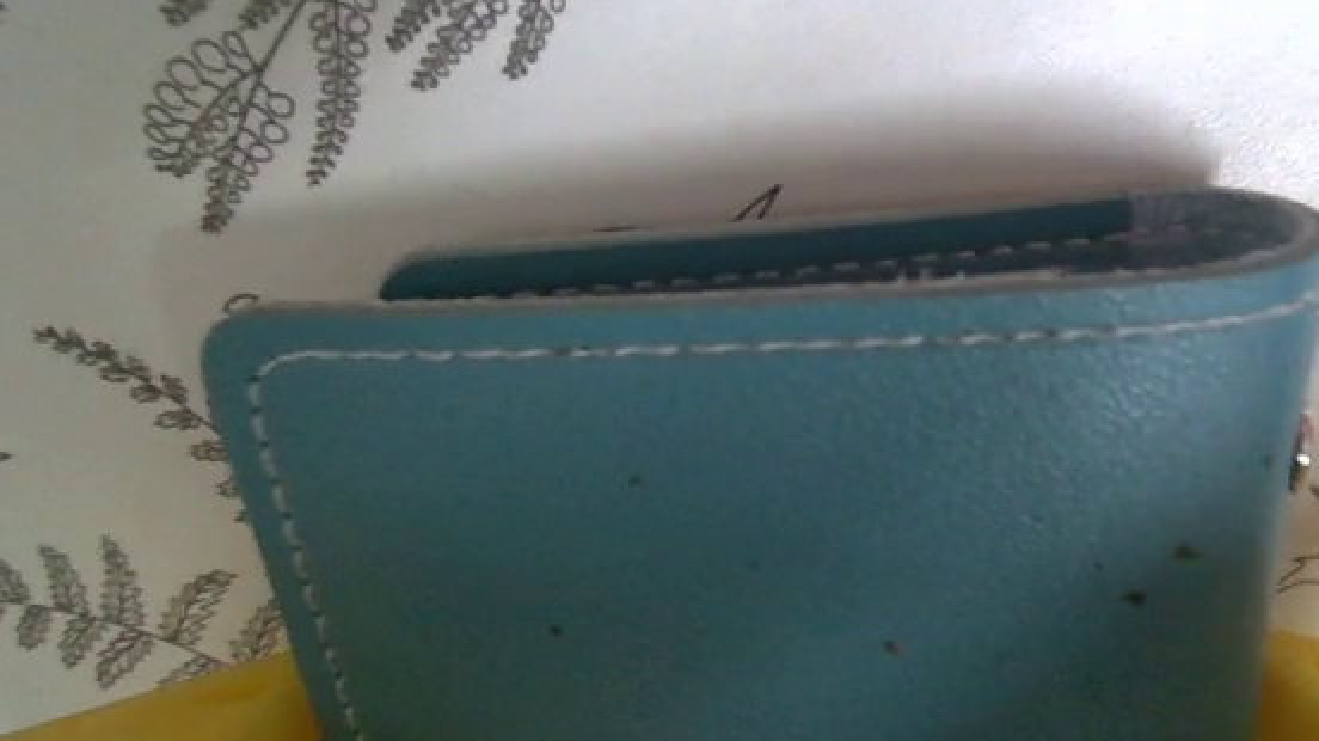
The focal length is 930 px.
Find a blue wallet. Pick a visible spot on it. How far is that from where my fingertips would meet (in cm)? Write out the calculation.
Where the fingertips would meet: pixel (790, 679), depth: about 9.4 cm
Blue wallet: pixel (761, 565), depth: about 6.4 cm
Ahead = object depth - fingertip depth = 6.4 - 9.4 = -3.0 cm
Right of the fingertips: about -0.3 cm
Down from the fingertips: about -1.9 cm
Straight-line distance = sqrt(ahead^2 + right^2 + down^2) = sqrt((-3.0)^2 + (-0.3)^2 + (-1.9)^2) = 3.6 cm
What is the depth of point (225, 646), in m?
0.093
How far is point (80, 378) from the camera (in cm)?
8.2
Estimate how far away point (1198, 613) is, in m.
0.064
